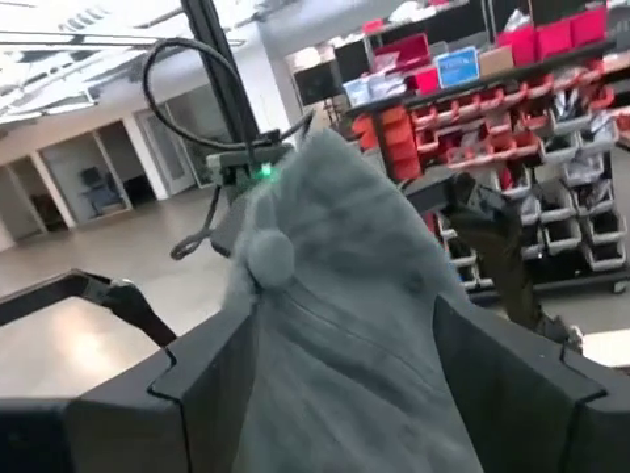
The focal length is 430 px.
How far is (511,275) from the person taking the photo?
601 millimetres

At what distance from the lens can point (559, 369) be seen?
0.219 ft

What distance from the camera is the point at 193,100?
18.152ft

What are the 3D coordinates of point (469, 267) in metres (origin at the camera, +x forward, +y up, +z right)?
(2.336, -0.169, 0.841)

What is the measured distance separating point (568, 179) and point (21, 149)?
20.527ft

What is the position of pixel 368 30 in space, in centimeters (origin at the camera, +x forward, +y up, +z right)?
(429.0, 207.0, 53.1)

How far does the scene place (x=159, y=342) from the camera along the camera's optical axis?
0.763 metres

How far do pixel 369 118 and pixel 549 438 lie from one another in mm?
2754

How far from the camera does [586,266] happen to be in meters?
2.190

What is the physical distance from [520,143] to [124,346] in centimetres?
297.8

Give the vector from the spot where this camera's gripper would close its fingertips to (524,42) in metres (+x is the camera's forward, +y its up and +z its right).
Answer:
(1.835, 0.899, 0.942)

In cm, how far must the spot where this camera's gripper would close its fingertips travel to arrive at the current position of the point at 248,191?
27.6

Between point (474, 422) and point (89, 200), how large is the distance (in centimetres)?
658.3

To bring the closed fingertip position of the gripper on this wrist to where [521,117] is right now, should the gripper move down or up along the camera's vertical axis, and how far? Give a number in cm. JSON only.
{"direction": "up", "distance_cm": 59.4}

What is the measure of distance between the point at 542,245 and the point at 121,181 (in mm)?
5333

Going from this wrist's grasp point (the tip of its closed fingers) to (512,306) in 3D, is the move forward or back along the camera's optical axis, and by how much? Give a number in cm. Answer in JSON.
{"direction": "forward", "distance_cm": 53.0}

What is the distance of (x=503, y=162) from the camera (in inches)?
84.92

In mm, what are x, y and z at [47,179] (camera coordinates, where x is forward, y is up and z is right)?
(5643, 777, -3641)

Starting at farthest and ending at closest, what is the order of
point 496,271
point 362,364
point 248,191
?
point 496,271
point 248,191
point 362,364

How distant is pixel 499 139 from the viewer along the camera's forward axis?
213.4cm

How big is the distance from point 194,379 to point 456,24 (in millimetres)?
4751

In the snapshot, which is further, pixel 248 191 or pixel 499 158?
pixel 499 158

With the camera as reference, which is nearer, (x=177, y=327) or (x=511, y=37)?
(x=511, y=37)

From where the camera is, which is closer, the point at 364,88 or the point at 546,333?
the point at 546,333

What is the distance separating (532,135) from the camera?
6.773 feet

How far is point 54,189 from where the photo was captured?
568.7 cm

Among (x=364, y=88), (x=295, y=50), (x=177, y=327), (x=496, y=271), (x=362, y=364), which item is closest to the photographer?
(x=362, y=364)
